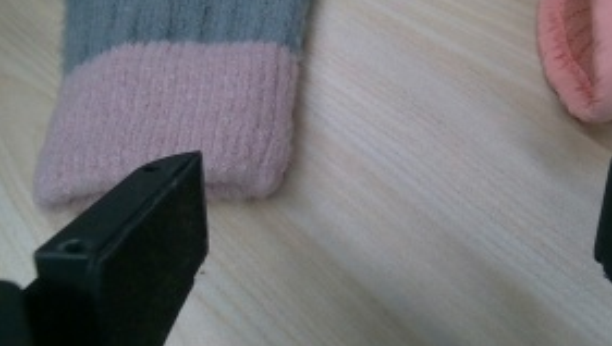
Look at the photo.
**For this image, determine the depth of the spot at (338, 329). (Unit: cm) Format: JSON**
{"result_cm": 13.1}

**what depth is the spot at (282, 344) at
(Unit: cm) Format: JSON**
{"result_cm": 13.3}

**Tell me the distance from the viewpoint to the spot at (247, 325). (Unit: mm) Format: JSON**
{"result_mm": 137}

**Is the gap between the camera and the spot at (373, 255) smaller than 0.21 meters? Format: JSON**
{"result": true}

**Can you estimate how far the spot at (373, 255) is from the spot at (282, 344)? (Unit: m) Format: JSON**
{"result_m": 0.035}

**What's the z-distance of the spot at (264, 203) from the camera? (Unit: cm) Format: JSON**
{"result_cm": 15.1}

